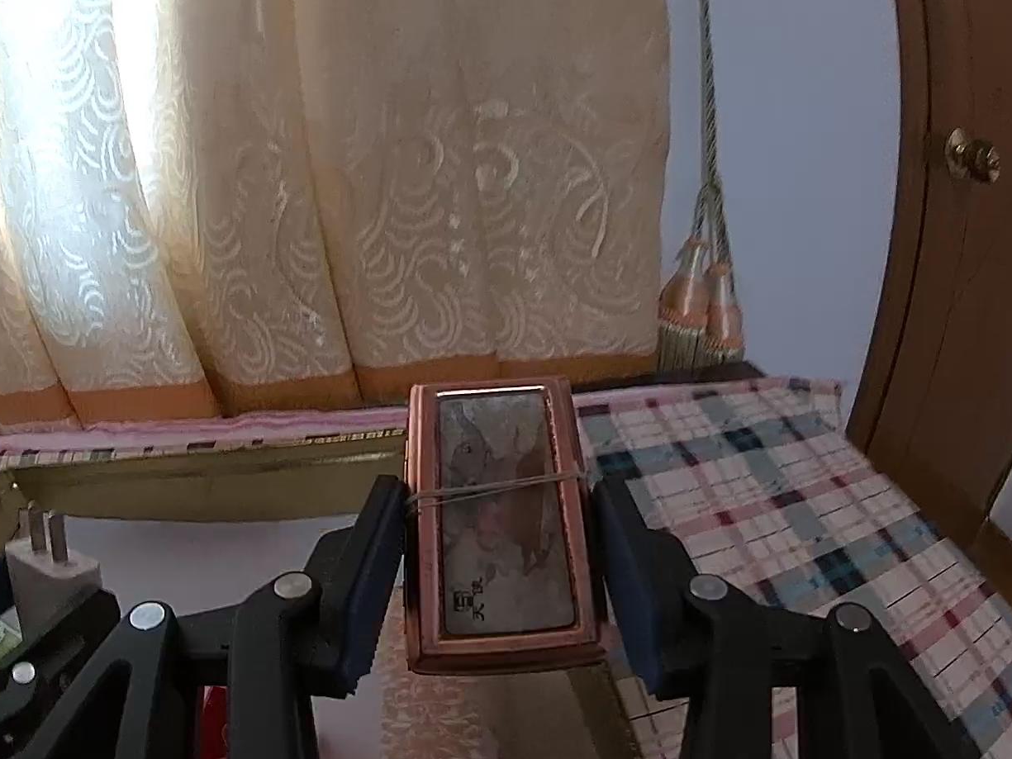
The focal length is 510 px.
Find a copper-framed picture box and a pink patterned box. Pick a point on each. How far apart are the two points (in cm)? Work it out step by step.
Copper-framed picture box: at (504, 524), depth ≈ 10.6 cm
Pink patterned box: at (442, 739), depth ≈ 9.6 cm
Difference across the image ≈ 5.7 cm
Depth difference = 10.6 - 9.6 = 1.0 cm
Distance = √(difference across the image² + depth difference²) = √(5.7² + 1.0²) = 5.8 cm
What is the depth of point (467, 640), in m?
0.09
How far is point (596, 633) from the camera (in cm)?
9.0
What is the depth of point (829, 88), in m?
0.33
